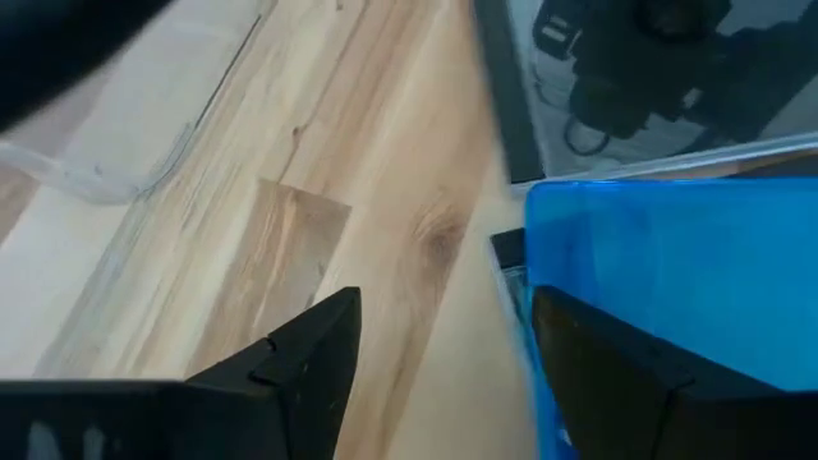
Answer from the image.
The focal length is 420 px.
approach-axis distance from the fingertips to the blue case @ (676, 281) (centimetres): 2
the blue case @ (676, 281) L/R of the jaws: right
